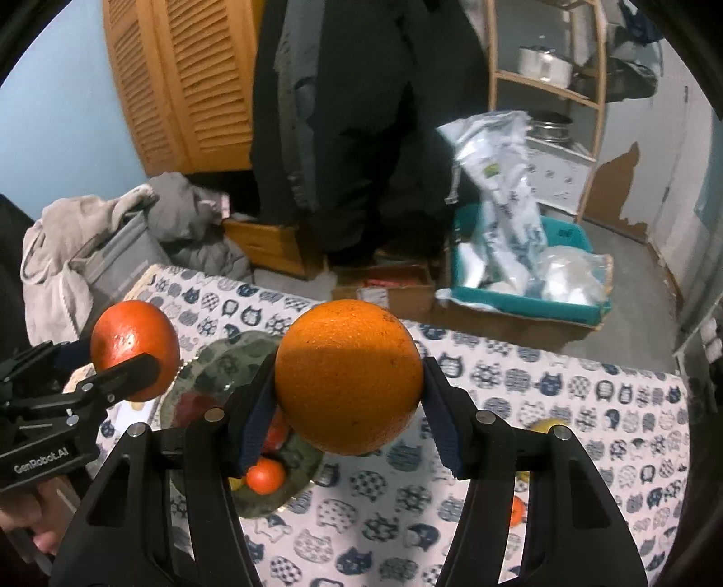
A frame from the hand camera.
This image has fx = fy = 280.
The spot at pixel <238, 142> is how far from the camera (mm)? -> Approximately 638 mm.
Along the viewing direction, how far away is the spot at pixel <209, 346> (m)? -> That's 0.388 m.
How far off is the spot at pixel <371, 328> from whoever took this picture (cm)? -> I'd say 9.6 cm.
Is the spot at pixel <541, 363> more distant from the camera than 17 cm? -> yes
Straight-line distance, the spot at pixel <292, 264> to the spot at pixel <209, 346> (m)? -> Close to 0.558 m.
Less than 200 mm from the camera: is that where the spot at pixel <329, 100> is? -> no
